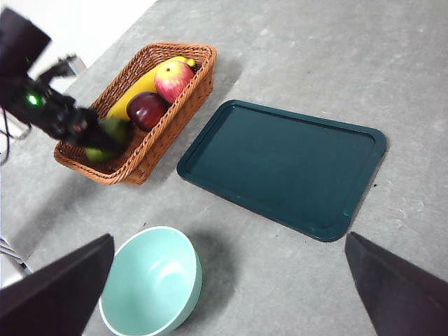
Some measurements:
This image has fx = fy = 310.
Gripper aimed at the dark green tray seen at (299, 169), within 2 inches? (yes/no)
No
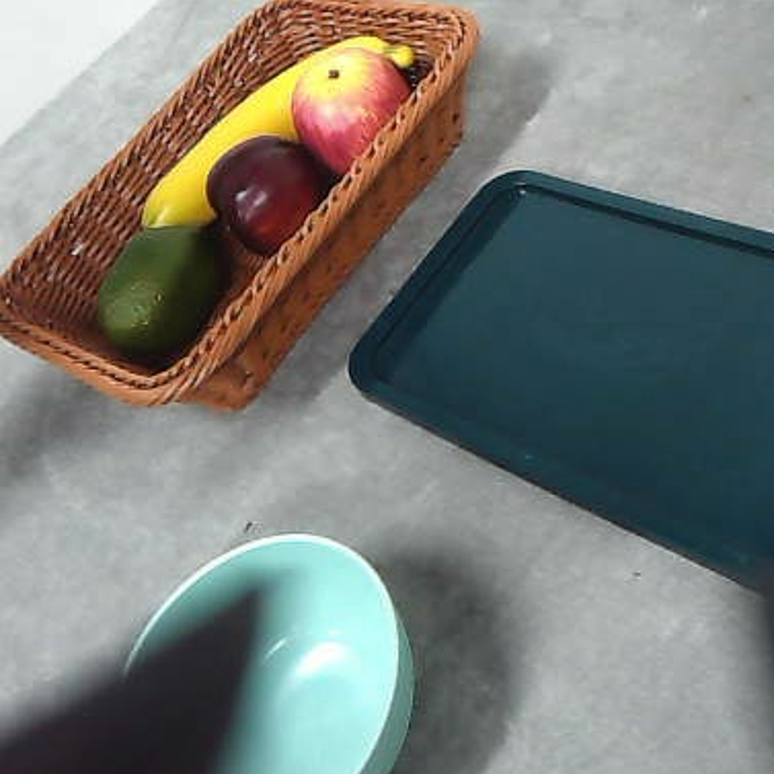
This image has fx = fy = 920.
Gripper aimed at the dark green tray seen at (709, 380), within 2 inches? (yes/no)
No
